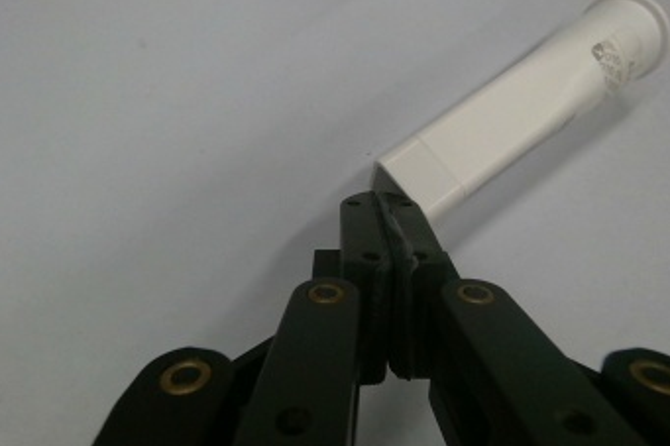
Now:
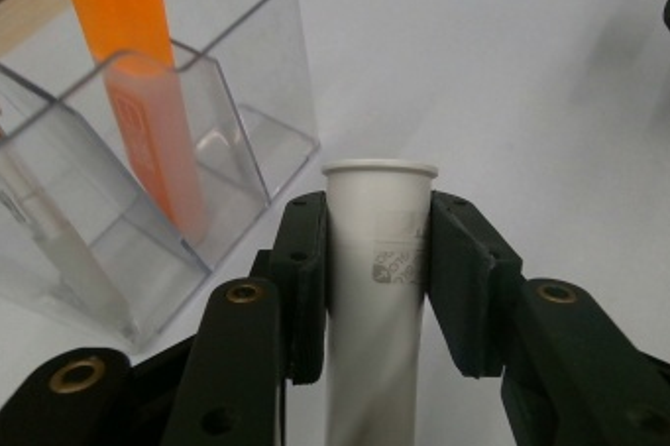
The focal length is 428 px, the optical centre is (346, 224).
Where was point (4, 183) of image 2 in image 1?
out of view
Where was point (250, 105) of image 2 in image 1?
out of view
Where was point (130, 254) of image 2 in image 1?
out of view
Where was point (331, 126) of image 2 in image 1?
out of view
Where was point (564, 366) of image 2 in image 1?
on the gripper
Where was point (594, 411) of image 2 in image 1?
on the gripper
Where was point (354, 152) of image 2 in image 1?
out of view
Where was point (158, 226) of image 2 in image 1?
out of view
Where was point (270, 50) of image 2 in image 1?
out of view
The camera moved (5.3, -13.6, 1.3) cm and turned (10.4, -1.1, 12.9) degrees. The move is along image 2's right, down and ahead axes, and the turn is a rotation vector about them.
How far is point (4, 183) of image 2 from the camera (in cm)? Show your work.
Match in image 1: out of view, so can't triangulate
Depth by eye ≈ 9.8 cm
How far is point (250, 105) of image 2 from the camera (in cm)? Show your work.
Match in image 1: out of view, so can't triangulate
Depth by eye ≈ 15.8 cm
